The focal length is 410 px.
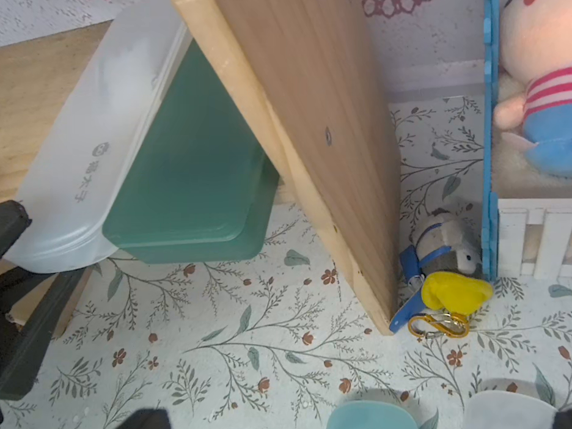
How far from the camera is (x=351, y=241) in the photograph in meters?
0.249

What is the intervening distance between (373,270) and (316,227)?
85 millimetres

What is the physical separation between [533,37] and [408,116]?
0.678ft

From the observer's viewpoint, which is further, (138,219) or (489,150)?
(489,150)

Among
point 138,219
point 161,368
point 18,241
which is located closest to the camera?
point 138,219

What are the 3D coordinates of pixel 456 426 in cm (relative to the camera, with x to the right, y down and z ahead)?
(13.2, 15.2, 30.2)

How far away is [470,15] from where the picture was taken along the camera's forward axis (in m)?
0.447

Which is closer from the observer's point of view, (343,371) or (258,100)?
(258,100)

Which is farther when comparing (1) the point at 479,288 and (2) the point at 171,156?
(1) the point at 479,288

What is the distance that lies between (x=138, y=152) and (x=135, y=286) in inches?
13.06

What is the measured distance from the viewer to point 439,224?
33.0 centimetres

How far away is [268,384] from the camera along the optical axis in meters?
0.387

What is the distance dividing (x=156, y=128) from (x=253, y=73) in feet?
0.306

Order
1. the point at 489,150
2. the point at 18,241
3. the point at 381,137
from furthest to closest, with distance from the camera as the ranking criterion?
the point at 381,137
the point at 489,150
the point at 18,241

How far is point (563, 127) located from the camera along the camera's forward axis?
10.61 inches

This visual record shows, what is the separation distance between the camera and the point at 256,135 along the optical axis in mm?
179

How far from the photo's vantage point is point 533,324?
312 millimetres

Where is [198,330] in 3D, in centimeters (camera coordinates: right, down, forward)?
(-8.6, 11.1, 45.1)

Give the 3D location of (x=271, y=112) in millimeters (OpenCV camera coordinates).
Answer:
(-5, -38, 166)

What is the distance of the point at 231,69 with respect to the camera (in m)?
0.152

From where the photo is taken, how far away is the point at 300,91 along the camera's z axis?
0.632 feet

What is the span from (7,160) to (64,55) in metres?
0.112

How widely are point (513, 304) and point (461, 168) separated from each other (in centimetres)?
15.1
